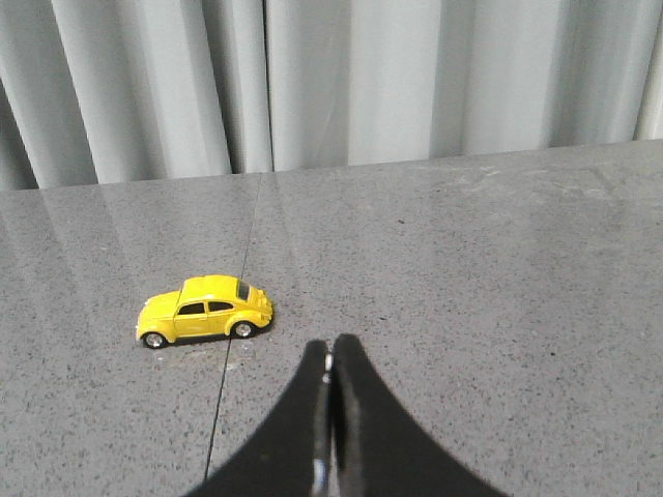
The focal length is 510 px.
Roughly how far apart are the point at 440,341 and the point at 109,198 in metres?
0.495

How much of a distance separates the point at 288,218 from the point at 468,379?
30.3 centimetres

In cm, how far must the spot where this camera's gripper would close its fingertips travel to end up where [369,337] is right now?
28.6

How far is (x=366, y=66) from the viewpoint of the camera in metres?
0.689

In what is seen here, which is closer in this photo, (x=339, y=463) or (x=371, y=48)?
(x=339, y=463)

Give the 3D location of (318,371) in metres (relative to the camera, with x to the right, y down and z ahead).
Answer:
(-0.002, 0.025, 0.095)

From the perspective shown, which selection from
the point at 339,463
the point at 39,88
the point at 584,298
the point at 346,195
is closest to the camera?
the point at 339,463

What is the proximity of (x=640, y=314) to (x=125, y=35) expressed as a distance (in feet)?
2.129

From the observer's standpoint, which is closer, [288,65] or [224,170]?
[288,65]

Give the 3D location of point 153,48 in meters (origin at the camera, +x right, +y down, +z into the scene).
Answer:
(-0.223, -0.241, 0.657)

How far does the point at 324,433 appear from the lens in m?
0.077

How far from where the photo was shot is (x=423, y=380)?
35.1 centimetres

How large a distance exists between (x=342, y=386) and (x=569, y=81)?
2.436 feet

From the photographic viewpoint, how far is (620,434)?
0.304 meters

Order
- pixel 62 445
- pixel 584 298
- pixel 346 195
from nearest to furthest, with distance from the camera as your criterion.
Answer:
pixel 62 445 < pixel 584 298 < pixel 346 195

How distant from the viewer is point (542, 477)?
28.2cm

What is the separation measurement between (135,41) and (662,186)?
26.32 inches

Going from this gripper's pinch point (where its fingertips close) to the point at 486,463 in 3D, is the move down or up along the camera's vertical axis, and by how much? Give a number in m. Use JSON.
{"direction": "down", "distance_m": 0.097}

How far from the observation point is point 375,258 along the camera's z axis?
0.500 metres

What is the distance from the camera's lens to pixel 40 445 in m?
0.325

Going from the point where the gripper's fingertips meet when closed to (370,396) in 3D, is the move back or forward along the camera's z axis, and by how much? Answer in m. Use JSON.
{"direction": "back", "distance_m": 0.031}

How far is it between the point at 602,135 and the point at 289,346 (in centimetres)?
59.7

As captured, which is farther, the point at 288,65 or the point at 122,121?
the point at 122,121

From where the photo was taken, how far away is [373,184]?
2.174 feet

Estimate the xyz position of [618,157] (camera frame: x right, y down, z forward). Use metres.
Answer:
(0.388, -0.105, 0.687)

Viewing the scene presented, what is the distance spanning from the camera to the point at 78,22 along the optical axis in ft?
2.086

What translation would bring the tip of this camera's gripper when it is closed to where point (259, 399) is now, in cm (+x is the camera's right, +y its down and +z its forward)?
(-5.0, 7.9, 23.2)
